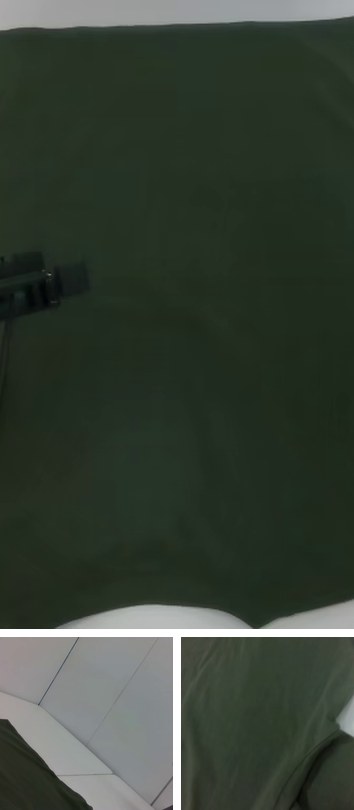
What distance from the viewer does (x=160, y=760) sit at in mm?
839

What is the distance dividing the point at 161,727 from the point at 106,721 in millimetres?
242

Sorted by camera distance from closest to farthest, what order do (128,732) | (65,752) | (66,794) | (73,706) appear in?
(66,794) → (65,752) → (128,732) → (73,706)

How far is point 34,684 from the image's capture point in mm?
1114

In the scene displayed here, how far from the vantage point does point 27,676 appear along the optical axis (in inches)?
41.77

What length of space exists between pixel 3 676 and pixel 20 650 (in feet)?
0.451

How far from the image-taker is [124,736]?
3.049 ft

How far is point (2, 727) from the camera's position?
0.649 meters

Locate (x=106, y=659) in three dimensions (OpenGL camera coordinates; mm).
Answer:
(94, 301, -1033)

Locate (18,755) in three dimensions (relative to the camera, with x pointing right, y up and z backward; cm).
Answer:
(-17.3, -8.3, -56.3)

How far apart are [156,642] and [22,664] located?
0.590 meters

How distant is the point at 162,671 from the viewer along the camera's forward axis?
2.930ft

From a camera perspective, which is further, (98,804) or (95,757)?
(95,757)

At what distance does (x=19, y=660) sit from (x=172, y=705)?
2.218ft

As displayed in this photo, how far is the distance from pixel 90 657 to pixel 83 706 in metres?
0.242

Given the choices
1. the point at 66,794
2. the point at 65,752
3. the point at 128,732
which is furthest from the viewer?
the point at 128,732

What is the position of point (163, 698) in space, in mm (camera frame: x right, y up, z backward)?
(304, 98, -874)

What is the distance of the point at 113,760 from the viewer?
93.6 cm

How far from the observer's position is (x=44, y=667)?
1.098m

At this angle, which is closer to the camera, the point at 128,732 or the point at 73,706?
the point at 128,732

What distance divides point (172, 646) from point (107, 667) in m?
0.283

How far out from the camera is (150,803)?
2.703 feet

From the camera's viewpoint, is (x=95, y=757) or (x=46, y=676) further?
(x=46, y=676)
